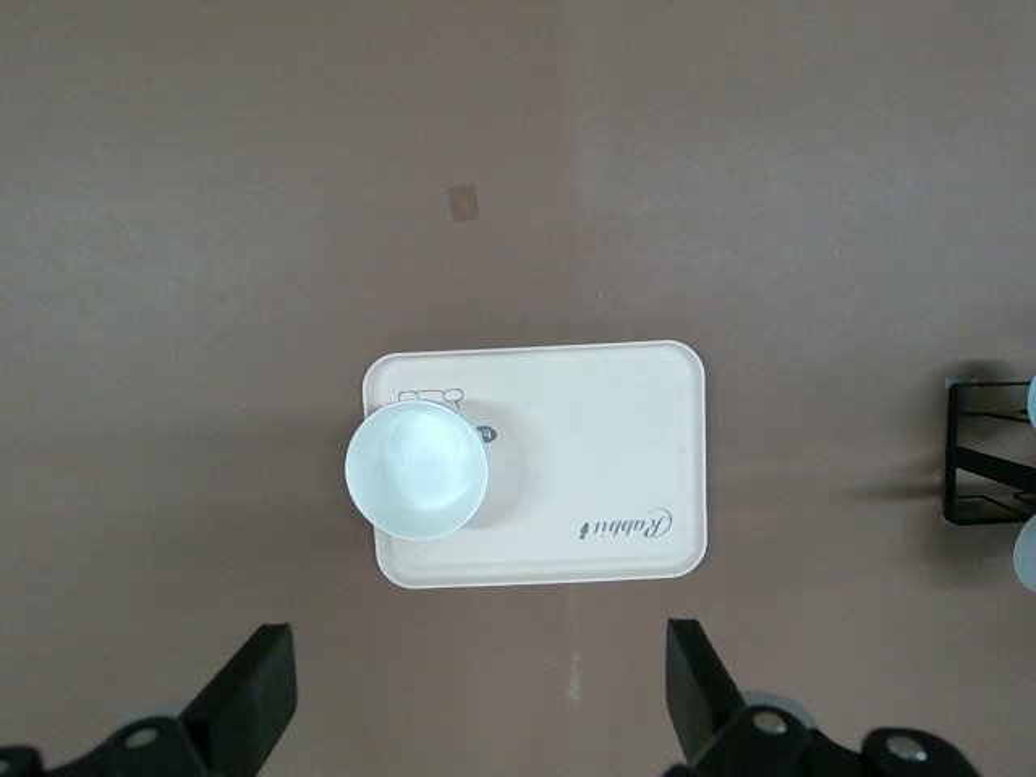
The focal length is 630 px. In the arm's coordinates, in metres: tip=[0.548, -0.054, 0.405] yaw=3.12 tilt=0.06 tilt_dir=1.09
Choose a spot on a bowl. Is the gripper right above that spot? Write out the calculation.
Bowl: at (416, 471)
Spot straight below the gripper: (524, 399)
Offset right in the image ~ -0.097 m
Offset up in the image ~ -0.062 m
Image right, in the arm's axes = (cos(yaw), sin(yaw)) = (cos(3.12), sin(3.12)) = (-1.000, 0.022)
Image up, in the arm's axes = (-sin(yaw), cos(yaw)) = (-0.022, -1.000)
Move = offset right * image right + offset up * image up = -0.097 * (-1.000, 0.022) + (-0.062) * (-0.022, -1.000) = (0.098, 0.060) m
Goal = tip + move = (0.548, -0.054) + (0.098, 0.060) = (0.646, 0.006) m
Distance to move = sqrt(0.098**2 + 0.060**2) = 0.115 m
Lined up (within 0.02 m)? 0.115 >= 0.02, so no
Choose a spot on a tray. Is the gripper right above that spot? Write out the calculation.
Tray: at (615, 484)
Spot straight below the gripper: (524, 399)
Offset right in the image ~ 0.083 m
Offset up in the image ~ -0.080 m
Image right, in the arm's axes = (cos(yaw), sin(yaw)) = (cos(3.12), sin(3.12)) = (-1.000, 0.022)
Image up, in the arm's axes = (-sin(yaw), cos(yaw)) = (-0.022, -1.000)
Move = offset right * image right + offset up * image up = 0.083 * (-1.000, 0.022) + (-0.080) * (-0.022, -1.000) = (-0.081, 0.082) m
Goal = tip + move = (0.548, -0.054) + (-0.081, 0.082) = (0.467, 0.028) m
Distance to move = sqrt((-0.081)**2 + 0.082**2) = 0.115 m
Lined up (within 0.02 m)? 0.115 >= 0.02, so no
